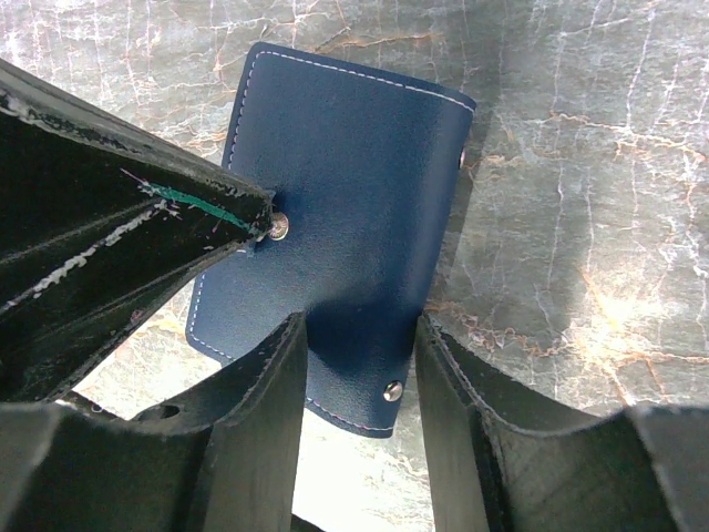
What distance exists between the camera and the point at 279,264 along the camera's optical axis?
15.2cm

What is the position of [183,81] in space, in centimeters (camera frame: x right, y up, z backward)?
(-6.4, 7.0, -18.2)

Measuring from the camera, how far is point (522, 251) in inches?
5.60

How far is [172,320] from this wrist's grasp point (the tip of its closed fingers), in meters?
0.086

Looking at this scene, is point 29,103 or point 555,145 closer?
point 29,103

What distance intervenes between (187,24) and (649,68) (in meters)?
0.156

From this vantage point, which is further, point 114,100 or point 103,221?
point 114,100

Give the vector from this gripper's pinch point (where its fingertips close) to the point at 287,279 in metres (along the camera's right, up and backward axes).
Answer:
(-0.023, 0.013, -0.002)

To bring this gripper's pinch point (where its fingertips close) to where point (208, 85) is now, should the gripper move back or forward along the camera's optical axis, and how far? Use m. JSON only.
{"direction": "forward", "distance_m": 0.028}

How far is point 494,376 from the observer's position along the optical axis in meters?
0.093

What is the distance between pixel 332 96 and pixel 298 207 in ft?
0.112

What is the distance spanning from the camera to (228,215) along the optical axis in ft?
0.411

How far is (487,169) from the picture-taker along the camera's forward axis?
144 mm

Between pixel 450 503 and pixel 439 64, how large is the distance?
4.80 inches

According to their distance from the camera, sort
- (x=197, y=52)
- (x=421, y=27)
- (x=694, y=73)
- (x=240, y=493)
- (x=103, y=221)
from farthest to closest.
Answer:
1. (x=197, y=52)
2. (x=421, y=27)
3. (x=694, y=73)
4. (x=103, y=221)
5. (x=240, y=493)

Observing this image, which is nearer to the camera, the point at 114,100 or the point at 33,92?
the point at 33,92

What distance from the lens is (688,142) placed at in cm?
12.5

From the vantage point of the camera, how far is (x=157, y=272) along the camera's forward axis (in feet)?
0.383

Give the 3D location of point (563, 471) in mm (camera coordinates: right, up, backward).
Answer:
(20, -20, -45)

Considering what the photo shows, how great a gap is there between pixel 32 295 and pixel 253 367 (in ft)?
0.141

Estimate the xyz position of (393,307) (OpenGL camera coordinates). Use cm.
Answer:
(1.2, -1.2, -14.1)

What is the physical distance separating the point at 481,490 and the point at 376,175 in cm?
9.4

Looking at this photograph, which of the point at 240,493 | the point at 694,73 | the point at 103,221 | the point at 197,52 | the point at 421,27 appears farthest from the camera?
the point at 197,52

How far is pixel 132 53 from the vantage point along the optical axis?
0.622ft

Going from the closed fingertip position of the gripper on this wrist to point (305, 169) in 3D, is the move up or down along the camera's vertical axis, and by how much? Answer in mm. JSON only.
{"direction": "up", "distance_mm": 47}

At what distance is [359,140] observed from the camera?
138 millimetres

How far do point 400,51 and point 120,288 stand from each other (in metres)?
0.108
